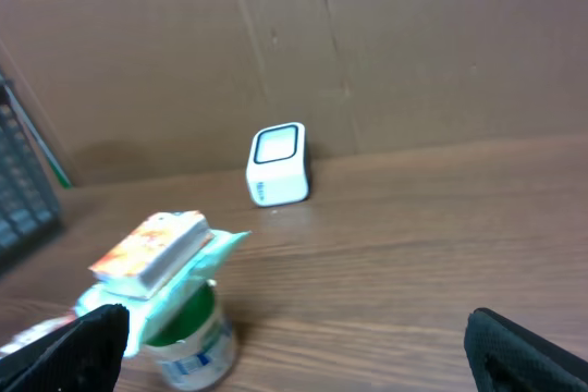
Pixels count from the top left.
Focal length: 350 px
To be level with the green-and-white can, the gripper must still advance 5 inches.
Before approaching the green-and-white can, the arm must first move 3 inches to the left and 5 inches down.
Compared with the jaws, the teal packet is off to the left.
